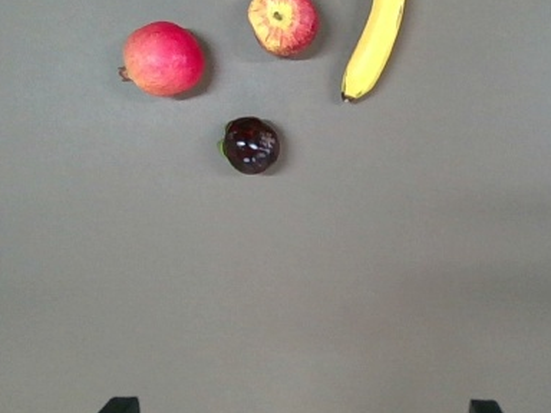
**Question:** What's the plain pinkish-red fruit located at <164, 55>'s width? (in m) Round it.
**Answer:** Approx. 0.08 m.

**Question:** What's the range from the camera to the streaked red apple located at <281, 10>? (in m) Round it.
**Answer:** Approx. 0.54 m.

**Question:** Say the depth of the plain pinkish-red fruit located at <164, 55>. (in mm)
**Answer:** Approx. 549 mm.

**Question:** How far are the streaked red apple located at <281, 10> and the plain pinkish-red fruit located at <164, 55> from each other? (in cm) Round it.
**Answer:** Approx. 12 cm.

